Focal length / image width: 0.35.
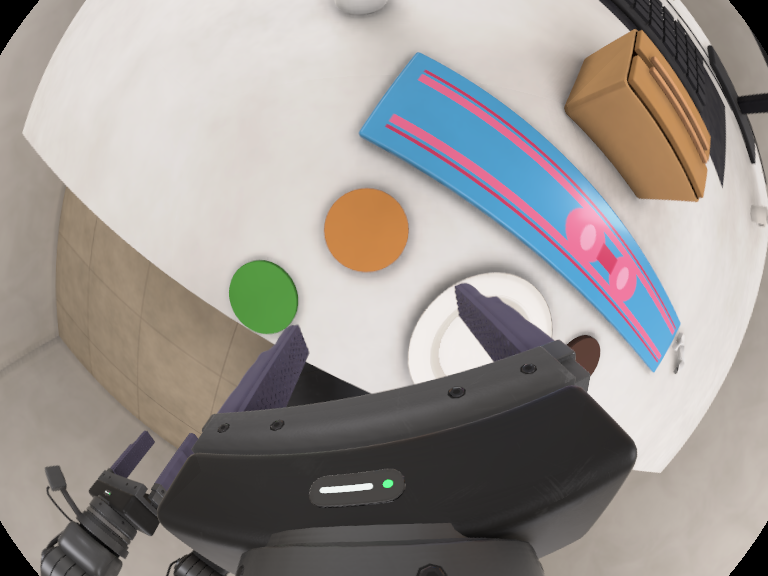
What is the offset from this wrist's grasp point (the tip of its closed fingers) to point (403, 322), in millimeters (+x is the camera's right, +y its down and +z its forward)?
(26, 18, 132)

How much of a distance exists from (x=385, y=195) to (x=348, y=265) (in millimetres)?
84

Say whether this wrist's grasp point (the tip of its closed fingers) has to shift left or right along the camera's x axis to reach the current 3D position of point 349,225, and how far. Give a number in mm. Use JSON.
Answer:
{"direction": "left", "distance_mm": 32}

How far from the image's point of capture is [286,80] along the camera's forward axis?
0.779ft

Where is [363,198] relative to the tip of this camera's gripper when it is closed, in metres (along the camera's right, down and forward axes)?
(-0.018, -0.115, 0.084)

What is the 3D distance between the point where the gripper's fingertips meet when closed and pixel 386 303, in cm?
12.6

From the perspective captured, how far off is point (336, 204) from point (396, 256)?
0.084 m

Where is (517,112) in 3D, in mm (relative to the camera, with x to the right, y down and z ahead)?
(163, -214, 254)

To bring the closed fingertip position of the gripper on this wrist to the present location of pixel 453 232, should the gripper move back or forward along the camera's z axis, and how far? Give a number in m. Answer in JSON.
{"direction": "forward", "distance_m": 0.107}

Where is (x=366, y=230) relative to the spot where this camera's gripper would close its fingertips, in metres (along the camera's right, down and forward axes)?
(-0.015, -0.083, 0.093)

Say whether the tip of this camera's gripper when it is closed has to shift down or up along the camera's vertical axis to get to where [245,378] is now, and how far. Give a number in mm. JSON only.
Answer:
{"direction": "down", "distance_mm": 23}

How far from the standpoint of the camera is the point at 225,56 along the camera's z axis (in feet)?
0.716

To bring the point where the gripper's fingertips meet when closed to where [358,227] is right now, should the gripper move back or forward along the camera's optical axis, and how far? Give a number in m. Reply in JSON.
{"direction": "forward", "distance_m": 0.092}

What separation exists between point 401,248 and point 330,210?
0.278ft

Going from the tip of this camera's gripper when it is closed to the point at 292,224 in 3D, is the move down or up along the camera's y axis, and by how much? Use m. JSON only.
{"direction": "up", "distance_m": 0.093}

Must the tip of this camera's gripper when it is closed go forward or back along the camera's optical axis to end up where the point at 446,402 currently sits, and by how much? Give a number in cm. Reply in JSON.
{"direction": "back", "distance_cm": 12.3}

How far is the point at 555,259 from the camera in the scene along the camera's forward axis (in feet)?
0.944

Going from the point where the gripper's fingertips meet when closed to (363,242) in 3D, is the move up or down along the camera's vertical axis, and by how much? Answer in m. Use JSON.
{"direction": "up", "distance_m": 0.071}

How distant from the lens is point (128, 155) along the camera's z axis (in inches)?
9.48

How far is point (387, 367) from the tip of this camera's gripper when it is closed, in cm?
16.7
